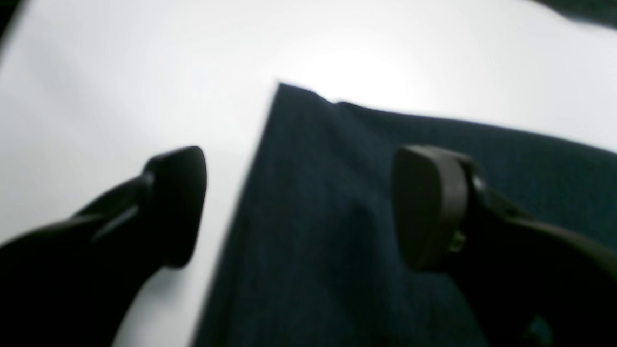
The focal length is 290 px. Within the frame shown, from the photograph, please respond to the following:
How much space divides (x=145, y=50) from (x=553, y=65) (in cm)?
25.0

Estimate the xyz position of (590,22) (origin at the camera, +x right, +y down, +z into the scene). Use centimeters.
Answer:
(18.2, -9.7, 19.3)

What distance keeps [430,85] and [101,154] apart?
19.3 cm

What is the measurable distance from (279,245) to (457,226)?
9.3 cm

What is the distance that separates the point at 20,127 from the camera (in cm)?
16.1

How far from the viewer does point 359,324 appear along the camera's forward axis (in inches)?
5.53

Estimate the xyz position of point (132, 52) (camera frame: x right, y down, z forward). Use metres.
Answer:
(-0.108, -0.074, 0.178)

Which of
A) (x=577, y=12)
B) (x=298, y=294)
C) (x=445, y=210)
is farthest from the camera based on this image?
(x=577, y=12)

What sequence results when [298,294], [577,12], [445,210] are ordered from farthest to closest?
[577,12] > [298,294] > [445,210]

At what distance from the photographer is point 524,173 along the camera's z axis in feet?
0.536

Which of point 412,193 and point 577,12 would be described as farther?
point 577,12

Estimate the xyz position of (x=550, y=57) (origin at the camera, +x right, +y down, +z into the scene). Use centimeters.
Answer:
(15.0, -7.2, 18.5)

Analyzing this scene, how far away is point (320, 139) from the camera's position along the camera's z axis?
0.166 m

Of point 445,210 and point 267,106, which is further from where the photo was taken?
point 267,106

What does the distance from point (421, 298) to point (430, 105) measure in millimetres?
108

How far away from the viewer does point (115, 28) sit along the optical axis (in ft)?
0.600

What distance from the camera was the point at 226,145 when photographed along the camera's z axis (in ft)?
0.539

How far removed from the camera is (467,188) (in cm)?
7.5

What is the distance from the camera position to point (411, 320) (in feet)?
0.464

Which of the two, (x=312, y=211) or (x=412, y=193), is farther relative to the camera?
(x=312, y=211)

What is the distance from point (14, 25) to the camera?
0.179 meters

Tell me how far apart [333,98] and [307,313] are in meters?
0.118

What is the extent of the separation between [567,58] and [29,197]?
322 millimetres
